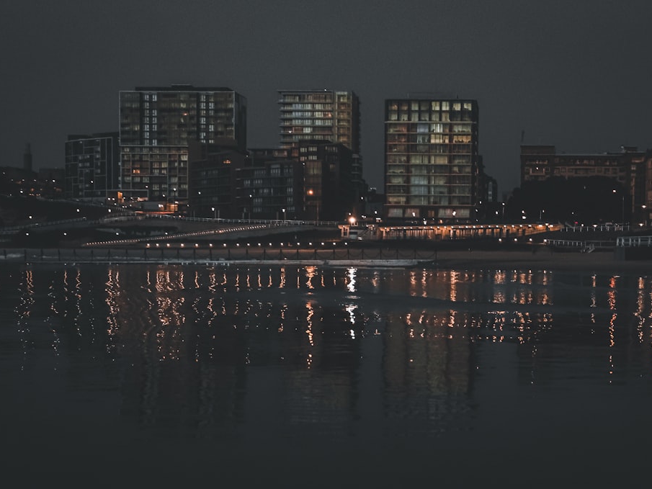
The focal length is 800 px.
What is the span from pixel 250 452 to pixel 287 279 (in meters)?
44.9

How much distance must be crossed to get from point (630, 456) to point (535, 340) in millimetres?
13252

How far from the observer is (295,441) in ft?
47.8

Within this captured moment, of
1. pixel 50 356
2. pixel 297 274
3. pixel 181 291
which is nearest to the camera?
pixel 50 356

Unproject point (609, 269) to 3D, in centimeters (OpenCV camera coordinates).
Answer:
(2394, 214, 6838)

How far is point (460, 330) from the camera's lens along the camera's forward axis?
2980cm

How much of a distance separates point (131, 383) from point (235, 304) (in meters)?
20.2

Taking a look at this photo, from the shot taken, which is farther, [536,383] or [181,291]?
[181,291]

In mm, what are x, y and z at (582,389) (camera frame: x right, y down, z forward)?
(6014, 3414, 18955)

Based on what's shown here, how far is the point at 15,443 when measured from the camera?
48.1 feet

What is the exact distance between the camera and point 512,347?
2559cm

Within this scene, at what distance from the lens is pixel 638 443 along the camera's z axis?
14.7m

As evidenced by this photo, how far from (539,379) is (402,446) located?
23.8ft

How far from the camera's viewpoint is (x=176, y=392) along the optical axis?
1846 centimetres

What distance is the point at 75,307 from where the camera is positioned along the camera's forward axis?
38.1 m

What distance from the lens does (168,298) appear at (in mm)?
42270

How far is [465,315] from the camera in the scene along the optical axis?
114ft

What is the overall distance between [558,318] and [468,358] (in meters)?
11.2

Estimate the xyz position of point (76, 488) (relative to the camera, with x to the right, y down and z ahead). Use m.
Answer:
(-3.84, 3.76, 12.35)

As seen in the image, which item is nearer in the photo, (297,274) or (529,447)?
(529,447)

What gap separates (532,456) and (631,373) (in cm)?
840

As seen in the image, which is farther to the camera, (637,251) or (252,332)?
(637,251)

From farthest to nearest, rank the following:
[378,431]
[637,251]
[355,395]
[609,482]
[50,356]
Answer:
[637,251], [50,356], [355,395], [378,431], [609,482]
